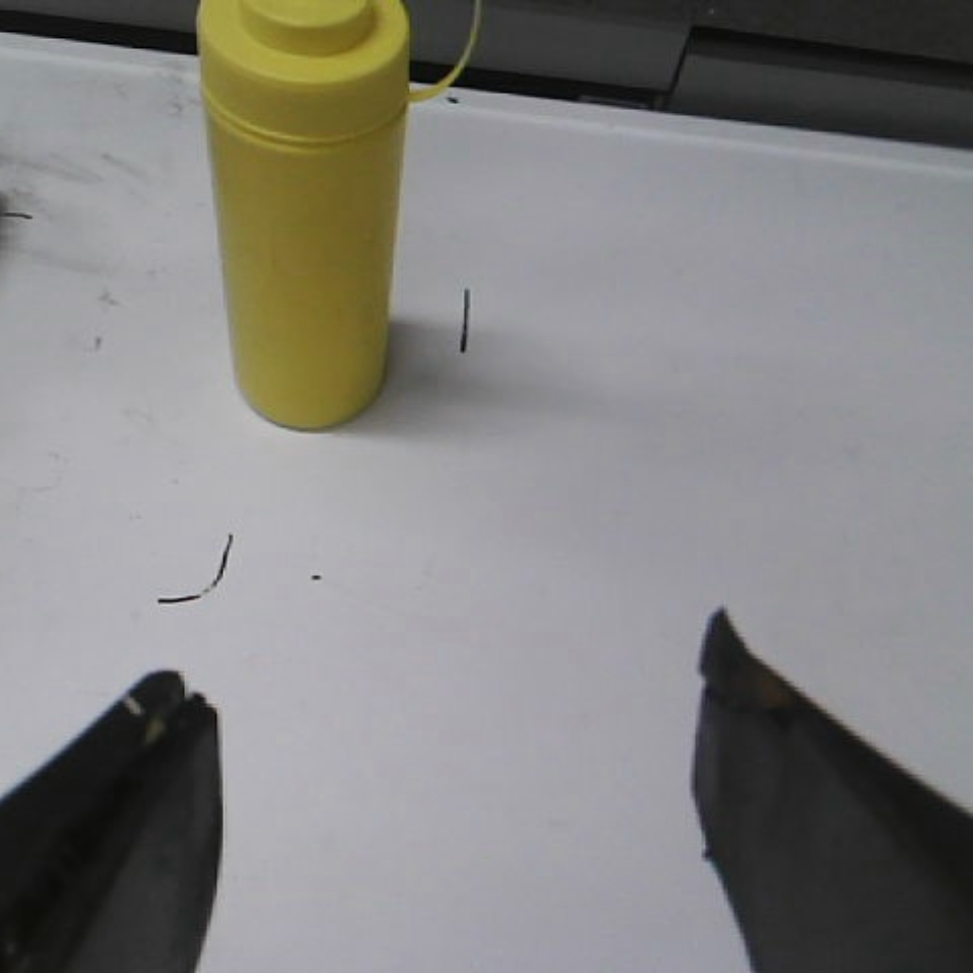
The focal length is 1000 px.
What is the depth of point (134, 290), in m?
0.437
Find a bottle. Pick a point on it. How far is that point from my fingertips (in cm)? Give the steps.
Where the fingertips would meet: at (457, 736), depth ≈ 11.7 cm
Bottle: at (301, 76), depth ≈ 27.2 cm
Ahead = object depth - fingertip depth = 27.2 - 11.7 = 15.5 cm
Right of the fingertips ≈ -3.8 cm
Down from the fingertips ≈ -13.7 cm
Total distance = sqrt(ahead^2 + right^2 + down^2) = sqrt(15.5^2 + (-3.8)^2 + (-13.7)^2) = 21.0 cm
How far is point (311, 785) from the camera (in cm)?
32.8
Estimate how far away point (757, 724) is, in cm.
9.5
